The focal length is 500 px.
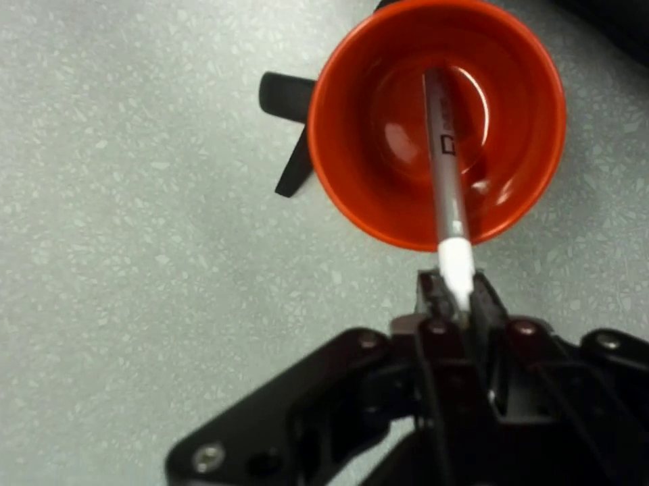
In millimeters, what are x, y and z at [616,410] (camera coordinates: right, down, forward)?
(53, 30, 86)

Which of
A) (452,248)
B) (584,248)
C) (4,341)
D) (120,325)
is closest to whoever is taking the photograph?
(452,248)

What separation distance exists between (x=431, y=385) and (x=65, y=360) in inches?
12.60

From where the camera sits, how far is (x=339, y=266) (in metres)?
0.28

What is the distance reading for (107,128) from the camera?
290 millimetres

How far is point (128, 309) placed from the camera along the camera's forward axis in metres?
0.32

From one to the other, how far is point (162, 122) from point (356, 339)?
8.26 inches

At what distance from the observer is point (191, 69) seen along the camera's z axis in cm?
27.0

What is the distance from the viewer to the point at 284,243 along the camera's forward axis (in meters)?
0.29

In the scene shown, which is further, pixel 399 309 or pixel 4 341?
pixel 4 341

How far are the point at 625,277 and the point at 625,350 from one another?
17.0 cm

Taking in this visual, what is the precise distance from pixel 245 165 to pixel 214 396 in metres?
0.15

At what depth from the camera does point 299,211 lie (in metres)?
0.28

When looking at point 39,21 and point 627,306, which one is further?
point 39,21

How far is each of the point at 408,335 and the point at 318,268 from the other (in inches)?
6.29

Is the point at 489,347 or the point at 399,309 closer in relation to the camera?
the point at 489,347

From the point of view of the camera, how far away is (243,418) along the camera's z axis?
95 mm

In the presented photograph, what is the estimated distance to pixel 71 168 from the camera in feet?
0.99

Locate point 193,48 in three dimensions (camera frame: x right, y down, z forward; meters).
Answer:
(-0.068, -0.102, 0.266)

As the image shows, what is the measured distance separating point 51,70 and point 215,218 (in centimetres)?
12.0

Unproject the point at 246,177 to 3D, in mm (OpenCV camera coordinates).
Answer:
(-43, -36, 281)

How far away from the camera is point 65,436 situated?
366mm

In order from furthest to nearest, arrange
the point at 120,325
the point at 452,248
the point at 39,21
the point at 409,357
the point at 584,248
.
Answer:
the point at 120,325, the point at 39,21, the point at 584,248, the point at 452,248, the point at 409,357
